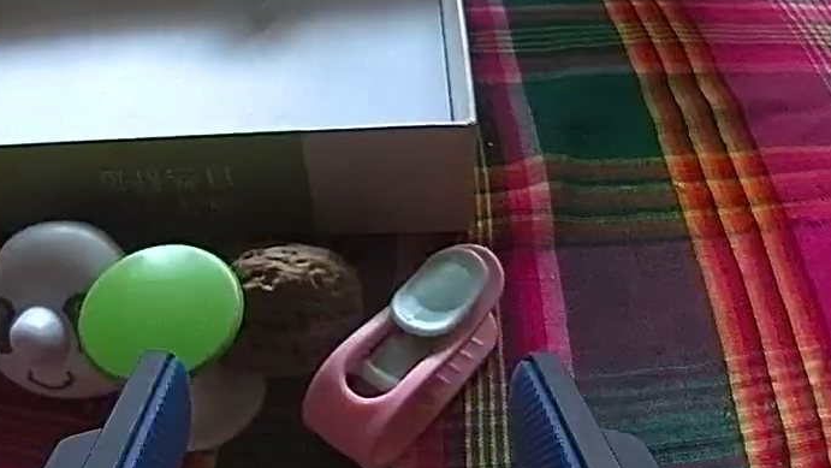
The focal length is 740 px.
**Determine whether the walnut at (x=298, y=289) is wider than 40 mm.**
nope

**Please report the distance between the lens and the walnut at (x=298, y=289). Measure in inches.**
Roughly 5.7 in from the viewpoint.

